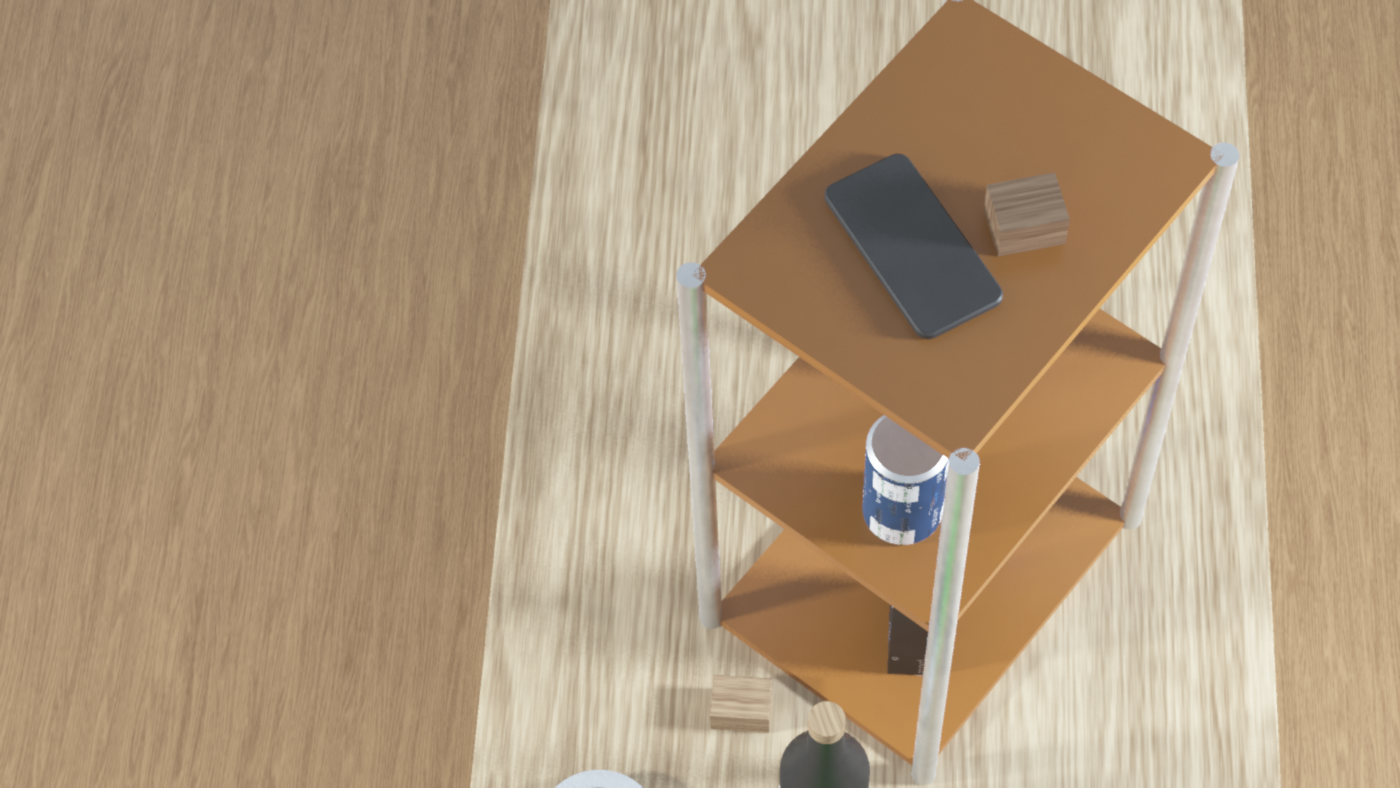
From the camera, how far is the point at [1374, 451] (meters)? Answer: Somewhere near 3.5 meters.
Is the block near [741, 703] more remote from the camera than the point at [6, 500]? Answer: nope
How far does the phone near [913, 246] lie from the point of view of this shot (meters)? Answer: Estimated at 2.0 meters.
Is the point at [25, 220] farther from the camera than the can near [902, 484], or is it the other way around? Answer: Looks like the point at [25, 220].
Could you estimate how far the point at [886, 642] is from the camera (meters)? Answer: Maybe 2.5 meters.
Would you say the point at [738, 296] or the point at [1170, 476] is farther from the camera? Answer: The point at [1170, 476], it's more distant.
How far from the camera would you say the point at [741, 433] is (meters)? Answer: The camera is 2.3 meters from the point at [741, 433].
